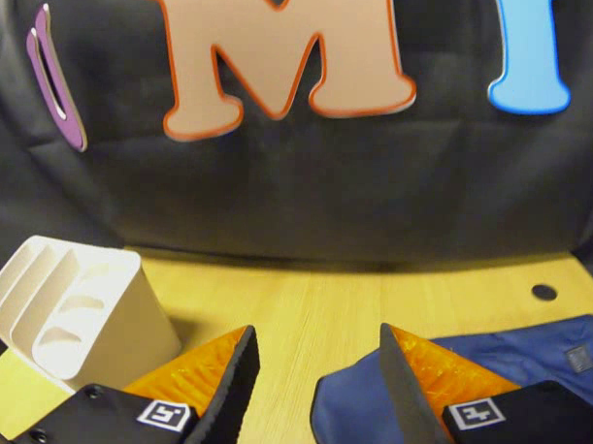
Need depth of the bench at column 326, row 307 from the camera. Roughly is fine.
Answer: Close to 50 centimetres.
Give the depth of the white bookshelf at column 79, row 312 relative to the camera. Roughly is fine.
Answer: Close to 32 centimetres.
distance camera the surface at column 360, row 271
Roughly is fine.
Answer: 57 centimetres.
